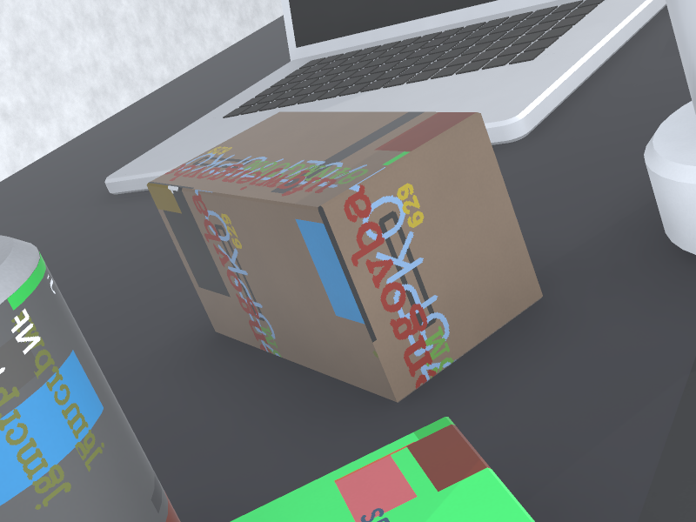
> Calculate the distance from the laptop @ 417,66 to the box @ 353,242. [m] Number only.
0.399
> what is distance between the surface at 477,229 and the surface at 495,279
[m] Number only.
0.019
> what is distance of the surface at 153,520 to the camera
[m] Number only.
0.258
